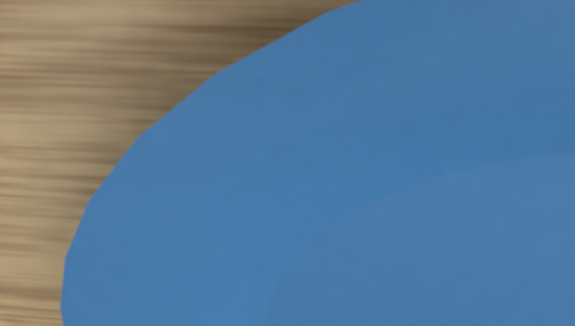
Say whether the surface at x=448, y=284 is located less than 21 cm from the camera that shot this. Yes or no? yes
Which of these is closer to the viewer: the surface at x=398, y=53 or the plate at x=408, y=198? I'd say the surface at x=398, y=53.
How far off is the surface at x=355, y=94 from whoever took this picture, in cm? It's about 10.9 cm away.
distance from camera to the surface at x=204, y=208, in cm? Somewhere near 13.3 cm.
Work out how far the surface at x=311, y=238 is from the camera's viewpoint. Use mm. 150 mm or so.
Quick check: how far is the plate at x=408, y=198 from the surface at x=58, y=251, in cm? The distance is about 9.5 cm.
